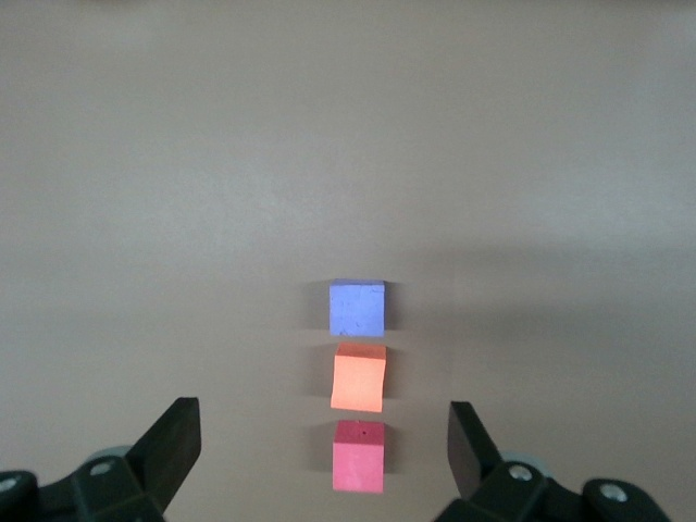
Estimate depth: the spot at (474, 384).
0.534 meters
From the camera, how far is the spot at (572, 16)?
0.490 meters
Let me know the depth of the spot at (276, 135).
0.525 meters
